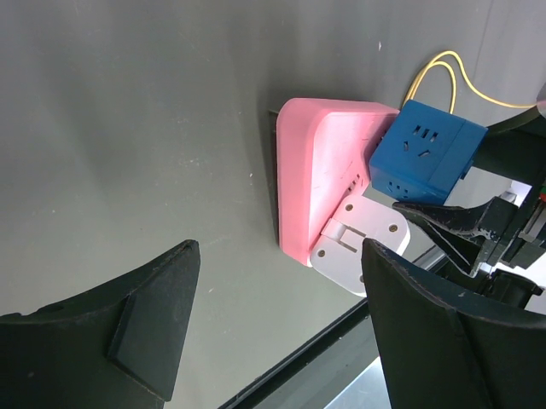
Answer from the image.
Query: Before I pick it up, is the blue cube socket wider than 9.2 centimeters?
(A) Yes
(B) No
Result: (B) No
